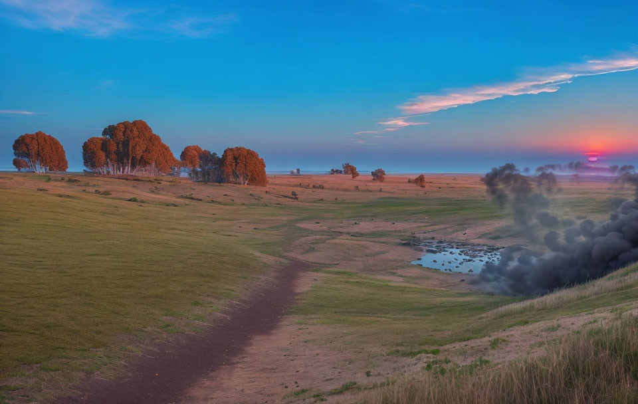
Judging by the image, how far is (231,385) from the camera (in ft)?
49.0

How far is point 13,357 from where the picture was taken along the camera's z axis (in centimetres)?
1438

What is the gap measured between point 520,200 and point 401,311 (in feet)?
97.5

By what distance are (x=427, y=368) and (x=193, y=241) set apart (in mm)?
37185

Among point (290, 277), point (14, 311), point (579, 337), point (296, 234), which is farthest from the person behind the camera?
point (296, 234)

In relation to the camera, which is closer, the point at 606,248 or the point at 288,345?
the point at 288,345

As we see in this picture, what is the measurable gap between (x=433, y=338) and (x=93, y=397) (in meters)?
12.1

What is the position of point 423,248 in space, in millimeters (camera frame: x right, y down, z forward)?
(13243, 5966, 57438)

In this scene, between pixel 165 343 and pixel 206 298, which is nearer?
pixel 165 343

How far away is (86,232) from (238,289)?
59.2 ft

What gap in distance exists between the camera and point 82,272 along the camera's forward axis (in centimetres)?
2652

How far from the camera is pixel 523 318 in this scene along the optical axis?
17.7 m

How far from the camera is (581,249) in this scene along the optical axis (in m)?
32.2

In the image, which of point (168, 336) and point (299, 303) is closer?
point (168, 336)

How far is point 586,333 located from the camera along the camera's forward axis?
31.0 ft

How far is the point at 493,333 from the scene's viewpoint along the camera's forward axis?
52.6ft

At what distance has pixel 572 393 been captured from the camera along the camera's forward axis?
7508 mm

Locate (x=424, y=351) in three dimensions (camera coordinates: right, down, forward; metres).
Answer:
(3.64, 5.18, 15.60)

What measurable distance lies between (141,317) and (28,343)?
214 inches

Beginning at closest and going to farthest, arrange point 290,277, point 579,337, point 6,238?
point 579,337, point 6,238, point 290,277

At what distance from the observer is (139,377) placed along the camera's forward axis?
50.3ft

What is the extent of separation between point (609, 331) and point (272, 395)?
9.09m

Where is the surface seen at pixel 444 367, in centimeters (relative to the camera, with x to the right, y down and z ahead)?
(343, 455, 1237)
